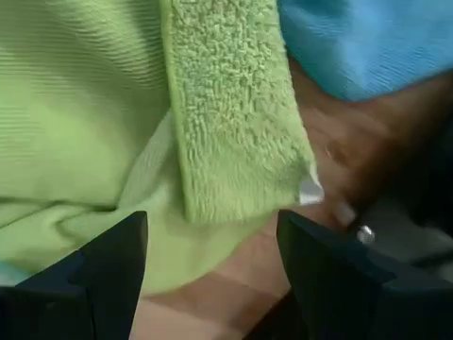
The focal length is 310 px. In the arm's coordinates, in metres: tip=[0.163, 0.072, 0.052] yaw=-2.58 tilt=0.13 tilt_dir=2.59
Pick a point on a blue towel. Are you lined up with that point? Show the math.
Blue towel: pixel (368, 45)
Going straight down, the gripper lands at: (204, 176)
Gap right in the picture ≈ 0.077 m
Gap up in the picture ≈ 0.054 m
Picture right, in the arm's axes = (cos(yaw), sin(yaw)) = (cos(-2.58), sin(-2.58)) = (-0.846, -0.533)
Picture up, in the arm's axes = (-sin(yaw), cos(yaw)) = (0.533, -0.846)
Move = gap right × picture right + gap up × picture up = 0.077 × (-0.846, -0.533) + 0.054 × (0.533, -0.846) = (-0.036, -0.087) m
New position = tip + move = (0.163, 0.072) + (-0.036, -0.087) = (0.127, -0.015) m
Length of the move = √((-0.036)² + (-0.087)²) = 0.094 m
Lined up (within 0.02 m)? 0.094 ≥ 0.02, so no
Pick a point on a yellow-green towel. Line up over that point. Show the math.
Yellow-green towel: pixel (79, 111)
Going straight down, the gripper lands at: (204, 176)
Gap right in the picture ≈ -0.057 m
Gap up in the picture ≈ 0.026 m
Picture right, in the arm's axes = (cos(yaw), sin(yaw)) = (cos(-2.58), sin(-2.58)) = (-0.846, -0.533)
Picture up, in the arm's axes = (-sin(yaw), cos(yaw)) = (0.533, -0.846)
Move = gap right × picture right + gap up × picture up = -0.057 × (-0.846, -0.533) + 0.026 × (0.533, -0.846) = (0.062, 0.008) m
New position = tip + move = (0.163, 0.072) + (0.062, 0.008) = (0.225, 0.080) m
Length of the move = √(0.062² + 0.008²) = 0.063 m
Lined up to begin with (within 0.02 m)? 0.063 ≥ 0.02, so no
